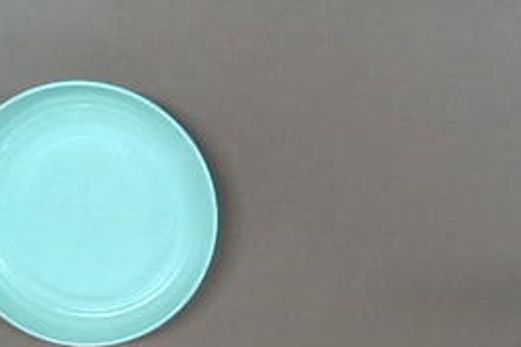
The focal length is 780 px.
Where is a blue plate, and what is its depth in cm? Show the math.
Pixel: (84, 216)
Edge pixels: (82, 82), (82, 346)
Span in the image = 346 - 82 = 264 px
True span ≈ 19.8 cm
Distance from the camera = focal length · true span / span in the image = 780 · 19.8 / 264 = 58.5 cm
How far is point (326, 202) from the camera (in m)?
0.597
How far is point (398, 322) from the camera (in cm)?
61.9
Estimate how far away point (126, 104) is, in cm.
56.0
